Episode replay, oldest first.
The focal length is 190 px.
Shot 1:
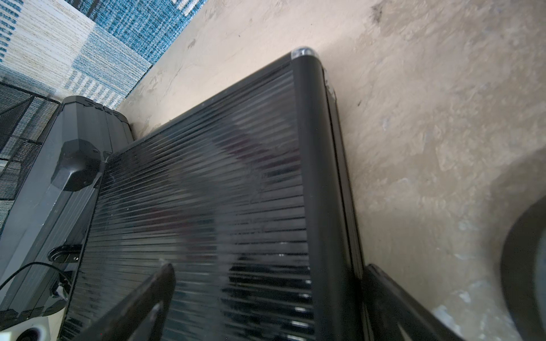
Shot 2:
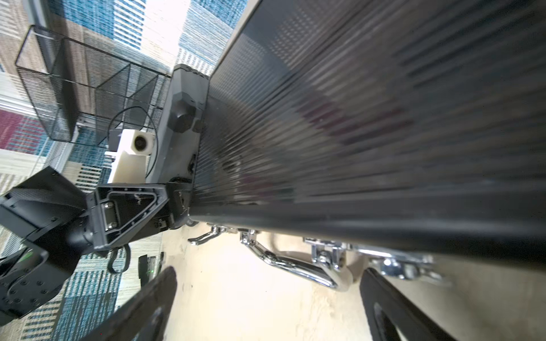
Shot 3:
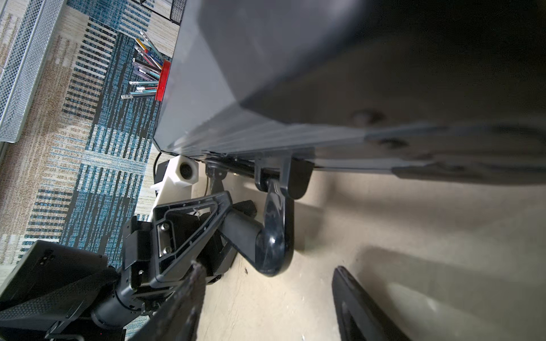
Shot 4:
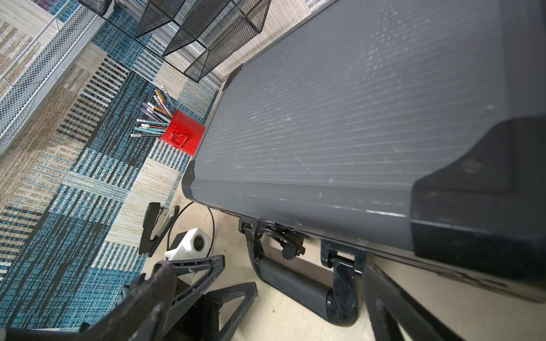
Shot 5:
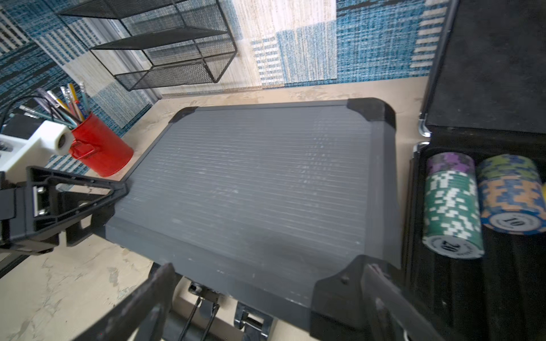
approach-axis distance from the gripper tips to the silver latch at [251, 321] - 1.4 inches
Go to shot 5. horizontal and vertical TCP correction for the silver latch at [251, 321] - left 0.7 inches / down 4.3 inches
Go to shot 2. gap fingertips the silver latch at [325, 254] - 1.5 inches
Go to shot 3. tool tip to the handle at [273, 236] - 0.9 inches
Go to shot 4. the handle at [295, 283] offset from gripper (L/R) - right 0.9 inches
